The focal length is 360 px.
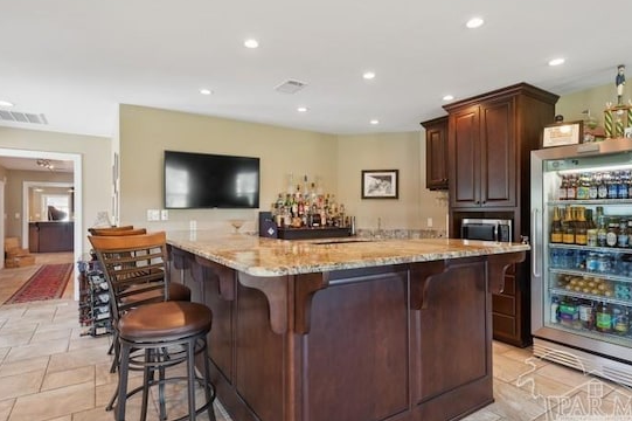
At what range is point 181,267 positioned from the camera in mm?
2900

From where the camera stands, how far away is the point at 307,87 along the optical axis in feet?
11.4

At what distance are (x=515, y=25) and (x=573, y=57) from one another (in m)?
0.86

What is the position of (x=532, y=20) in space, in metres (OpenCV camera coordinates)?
(1.34, -1.18, 2.25)

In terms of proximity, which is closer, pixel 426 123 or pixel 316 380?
pixel 316 380

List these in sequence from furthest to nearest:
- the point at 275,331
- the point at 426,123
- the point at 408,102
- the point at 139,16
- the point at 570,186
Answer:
the point at 426,123, the point at 408,102, the point at 570,186, the point at 139,16, the point at 275,331

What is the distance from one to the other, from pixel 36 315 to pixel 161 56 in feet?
12.2

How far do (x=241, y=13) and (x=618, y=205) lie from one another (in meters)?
3.13

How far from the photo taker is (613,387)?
2719 mm

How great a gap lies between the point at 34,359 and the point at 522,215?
4513 millimetres

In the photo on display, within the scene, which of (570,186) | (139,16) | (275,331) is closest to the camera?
(275,331)

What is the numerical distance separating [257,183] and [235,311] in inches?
109

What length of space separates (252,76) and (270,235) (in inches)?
85.1

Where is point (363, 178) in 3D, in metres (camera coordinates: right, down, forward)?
(0.73, -0.49, 5.57)

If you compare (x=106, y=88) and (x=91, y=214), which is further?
(x=91, y=214)

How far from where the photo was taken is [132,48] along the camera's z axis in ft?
8.49

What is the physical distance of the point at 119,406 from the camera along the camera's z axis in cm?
169

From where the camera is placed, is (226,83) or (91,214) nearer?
(226,83)

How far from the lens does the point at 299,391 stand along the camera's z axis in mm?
1655

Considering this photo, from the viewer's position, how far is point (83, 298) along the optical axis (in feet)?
13.1

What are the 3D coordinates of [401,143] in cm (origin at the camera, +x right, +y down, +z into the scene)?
(127, -101, 544)

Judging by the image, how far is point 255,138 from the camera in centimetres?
485

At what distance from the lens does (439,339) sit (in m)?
2.15
